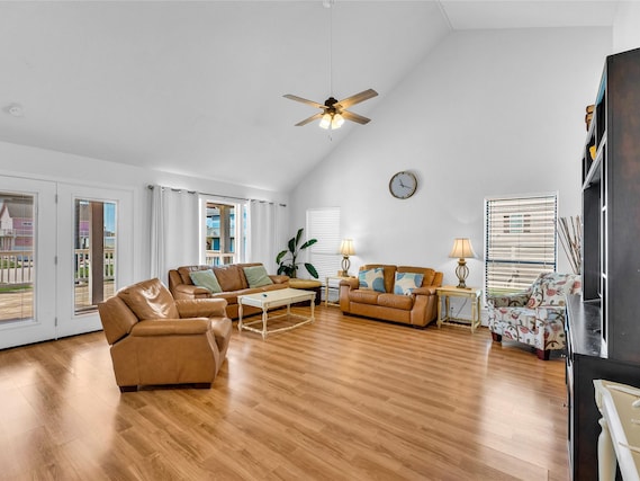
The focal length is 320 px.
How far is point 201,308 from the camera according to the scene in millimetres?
3611

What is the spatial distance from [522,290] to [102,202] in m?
6.34

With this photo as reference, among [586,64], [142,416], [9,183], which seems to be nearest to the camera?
[142,416]

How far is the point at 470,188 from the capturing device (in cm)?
535

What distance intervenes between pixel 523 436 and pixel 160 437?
249 cm

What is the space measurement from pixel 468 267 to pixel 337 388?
3.44 meters

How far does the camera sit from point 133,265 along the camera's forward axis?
4938 millimetres

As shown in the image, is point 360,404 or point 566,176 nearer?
point 360,404

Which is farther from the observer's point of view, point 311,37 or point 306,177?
point 306,177

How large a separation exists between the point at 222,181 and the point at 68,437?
16.0 feet

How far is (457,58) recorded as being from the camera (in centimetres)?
540

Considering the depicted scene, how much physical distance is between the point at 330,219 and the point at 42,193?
4.85m

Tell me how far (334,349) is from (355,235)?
9.98 ft

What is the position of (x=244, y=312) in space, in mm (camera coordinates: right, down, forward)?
(-1302, 1232, 5457)

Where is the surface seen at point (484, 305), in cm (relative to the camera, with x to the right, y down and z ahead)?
(254, 102, 516)

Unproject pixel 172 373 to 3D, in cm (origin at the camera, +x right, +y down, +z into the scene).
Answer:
(-131, 118, 279)

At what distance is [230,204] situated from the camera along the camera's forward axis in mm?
6506

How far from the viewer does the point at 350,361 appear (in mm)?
3614

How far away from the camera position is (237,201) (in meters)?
6.58

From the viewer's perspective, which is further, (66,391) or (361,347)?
(361,347)

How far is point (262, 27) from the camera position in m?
3.73

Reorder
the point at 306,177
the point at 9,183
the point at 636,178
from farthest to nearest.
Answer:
the point at 306,177, the point at 9,183, the point at 636,178

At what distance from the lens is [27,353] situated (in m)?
3.63
